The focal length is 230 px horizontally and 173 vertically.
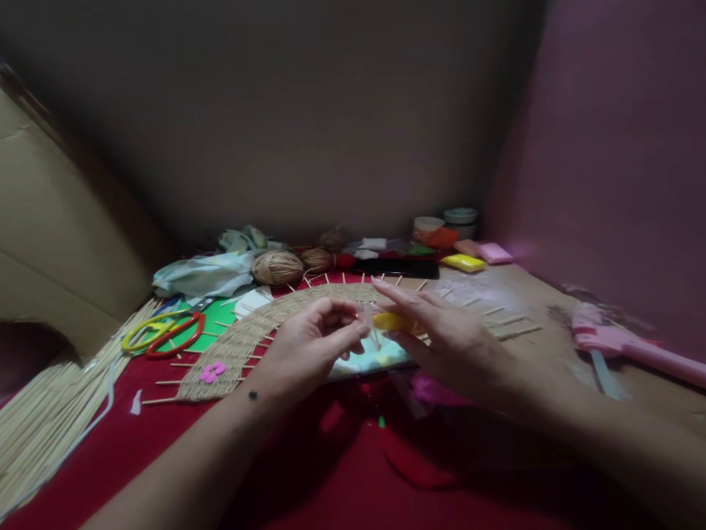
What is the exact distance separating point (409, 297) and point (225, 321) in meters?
0.305

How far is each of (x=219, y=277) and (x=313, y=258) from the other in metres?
0.178

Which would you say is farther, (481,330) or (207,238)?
(207,238)

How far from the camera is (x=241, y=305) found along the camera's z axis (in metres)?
0.382

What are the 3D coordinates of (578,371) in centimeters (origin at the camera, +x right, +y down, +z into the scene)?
(23.1, 14.7, 27.0)

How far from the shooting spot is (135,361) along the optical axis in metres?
0.288

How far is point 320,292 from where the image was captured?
39.5cm

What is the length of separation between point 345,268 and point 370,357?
24.5 cm

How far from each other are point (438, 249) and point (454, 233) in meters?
0.053

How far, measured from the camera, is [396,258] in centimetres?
50.8

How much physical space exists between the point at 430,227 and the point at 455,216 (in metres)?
0.057

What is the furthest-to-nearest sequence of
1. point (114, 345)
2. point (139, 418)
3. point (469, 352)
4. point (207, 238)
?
point (207, 238) → point (114, 345) → point (139, 418) → point (469, 352)

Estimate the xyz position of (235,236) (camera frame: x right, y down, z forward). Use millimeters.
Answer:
(-239, -78, 452)

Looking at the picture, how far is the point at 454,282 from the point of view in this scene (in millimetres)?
425

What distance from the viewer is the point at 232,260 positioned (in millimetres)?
398

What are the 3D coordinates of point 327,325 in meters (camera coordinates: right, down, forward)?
(-0.025, 0.076, 0.221)

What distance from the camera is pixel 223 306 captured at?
0.384 meters

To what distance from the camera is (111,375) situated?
10.37 inches

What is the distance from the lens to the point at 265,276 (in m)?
0.399

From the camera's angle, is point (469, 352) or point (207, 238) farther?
point (207, 238)

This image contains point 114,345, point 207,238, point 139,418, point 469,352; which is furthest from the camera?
point 207,238

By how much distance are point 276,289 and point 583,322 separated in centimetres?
42.7
